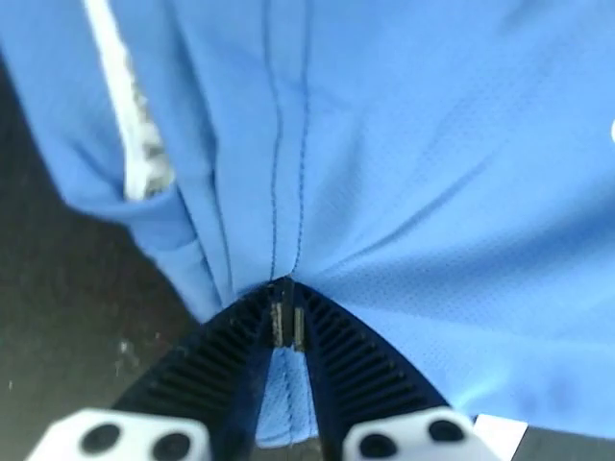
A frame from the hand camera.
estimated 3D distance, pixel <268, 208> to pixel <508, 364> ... 10.4 cm
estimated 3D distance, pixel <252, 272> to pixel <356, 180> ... 4.1 cm
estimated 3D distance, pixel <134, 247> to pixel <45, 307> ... 4.9 cm
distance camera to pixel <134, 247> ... 13.3 cm
